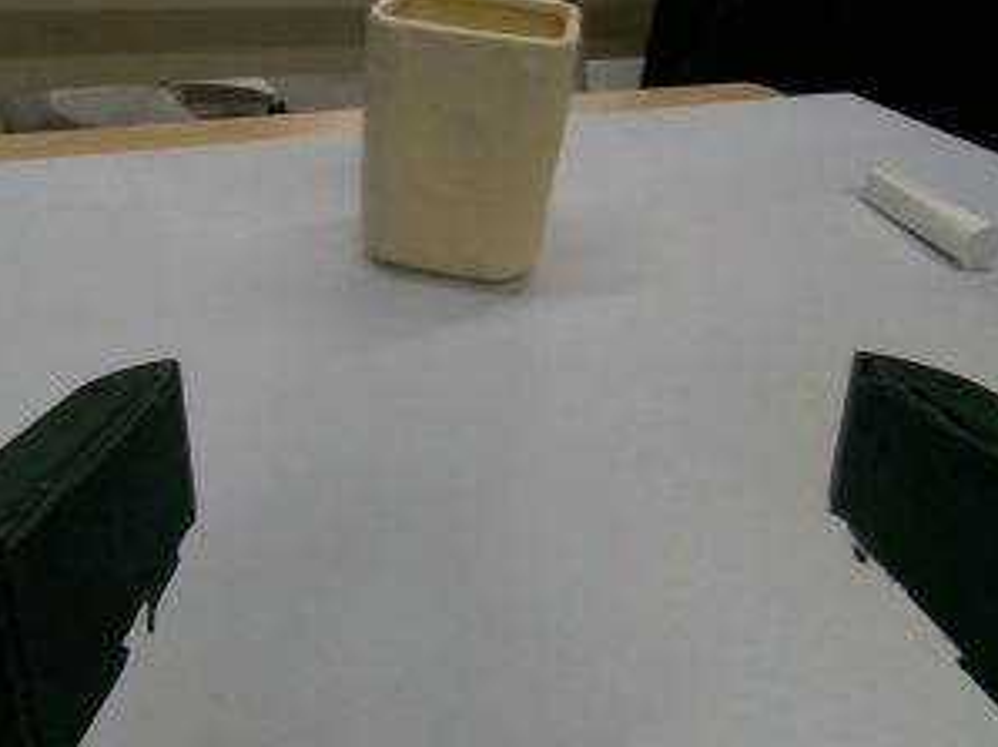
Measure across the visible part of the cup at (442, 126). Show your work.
Physical span ≈ 8.1 cm
Edges: (362, 113), (560, 147)
Span in the image = √((560 - 362)² + (147 - 113)²) = 201 px
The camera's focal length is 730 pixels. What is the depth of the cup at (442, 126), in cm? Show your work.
Distance from the camera = focal length · physical span / span in the image = 730 · 8.1 / 201 = 29.4 cm
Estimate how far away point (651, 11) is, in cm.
177.8
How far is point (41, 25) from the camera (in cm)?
124.6
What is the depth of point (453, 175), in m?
0.299
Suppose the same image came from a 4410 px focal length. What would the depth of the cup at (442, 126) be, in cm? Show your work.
Distance from the camera = focal length · physical span / span in the image = 4410 · 8.1 / 201 = 177.7 cm
